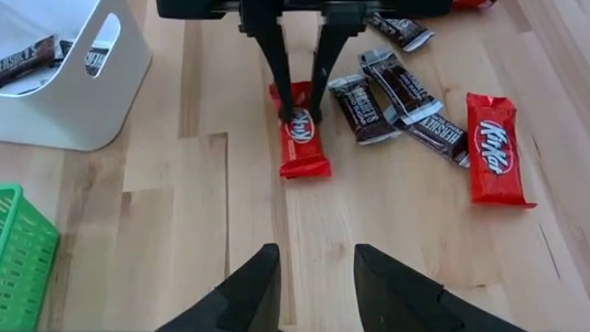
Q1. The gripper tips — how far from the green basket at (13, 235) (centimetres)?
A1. I estimate 21.3 cm.

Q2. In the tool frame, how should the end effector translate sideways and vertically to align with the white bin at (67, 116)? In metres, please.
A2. The sideways and vertical offset from the gripper's axis to the white bin at (67, 116) is 0.170 m to the left and 0.022 m up.

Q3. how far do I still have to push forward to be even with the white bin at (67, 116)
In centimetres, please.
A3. 16.6 cm forward.

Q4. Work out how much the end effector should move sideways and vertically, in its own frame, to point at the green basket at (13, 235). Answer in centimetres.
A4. Go 18.1 cm to the left and 4.4 cm down.

